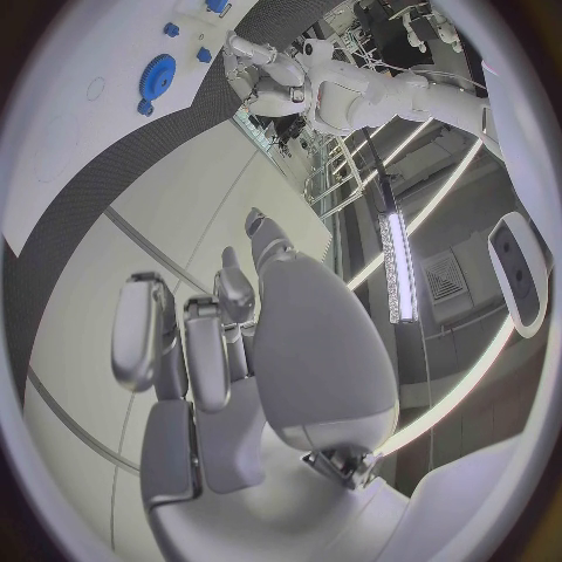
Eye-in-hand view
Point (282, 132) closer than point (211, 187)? No
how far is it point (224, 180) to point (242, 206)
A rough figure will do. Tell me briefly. A straight line from point (224, 180) to point (242, 206) would be 23 centimeters long.
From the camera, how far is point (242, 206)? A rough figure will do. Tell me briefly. Point (242, 206) is at a depth of 122 centimeters.
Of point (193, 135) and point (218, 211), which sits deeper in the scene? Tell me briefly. Ranking point (193, 135) and point (218, 211) by depth, the farther comes out as point (218, 211).
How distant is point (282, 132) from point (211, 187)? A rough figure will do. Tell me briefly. The vector from point (211, 187) to point (282, 132) has a length of 124 centimeters.
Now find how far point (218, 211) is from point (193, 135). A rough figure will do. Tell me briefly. The straight-line distance between point (193, 135) and point (218, 211) is 78 centimeters.
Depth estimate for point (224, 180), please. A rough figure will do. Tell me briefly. The z-distance from the camera to point (224, 180) is 112 centimeters.
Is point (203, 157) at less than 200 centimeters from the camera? Yes
